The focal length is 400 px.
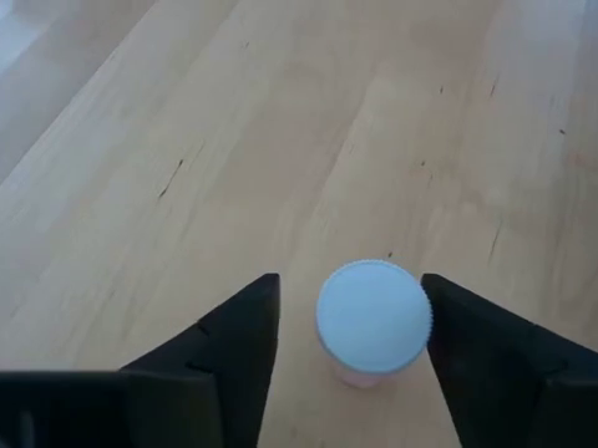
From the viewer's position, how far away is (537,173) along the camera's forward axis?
17.5 centimetres

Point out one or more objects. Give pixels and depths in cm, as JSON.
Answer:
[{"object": "light-wood shelf board", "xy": [283, 148], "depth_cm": 18.9}]

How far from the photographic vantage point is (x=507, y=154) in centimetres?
18.0

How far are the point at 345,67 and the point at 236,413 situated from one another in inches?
7.29

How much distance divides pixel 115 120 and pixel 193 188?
61 mm

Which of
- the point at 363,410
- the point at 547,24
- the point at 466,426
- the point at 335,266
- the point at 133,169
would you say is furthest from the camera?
the point at 547,24

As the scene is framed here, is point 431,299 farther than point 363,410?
No

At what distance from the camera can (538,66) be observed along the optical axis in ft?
0.665

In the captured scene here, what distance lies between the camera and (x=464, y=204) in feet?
0.558

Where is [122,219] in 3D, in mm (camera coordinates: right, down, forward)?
(-76, -2, 177)

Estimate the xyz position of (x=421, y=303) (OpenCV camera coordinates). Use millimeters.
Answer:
(29, 18, 93)

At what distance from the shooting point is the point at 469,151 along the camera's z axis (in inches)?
7.17

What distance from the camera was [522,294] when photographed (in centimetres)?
15.1

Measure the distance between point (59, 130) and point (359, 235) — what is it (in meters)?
0.157

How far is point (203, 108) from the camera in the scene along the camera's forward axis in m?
0.203

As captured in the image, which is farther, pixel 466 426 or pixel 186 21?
pixel 186 21

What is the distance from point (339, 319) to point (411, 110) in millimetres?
135

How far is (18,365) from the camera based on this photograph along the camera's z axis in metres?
0.152
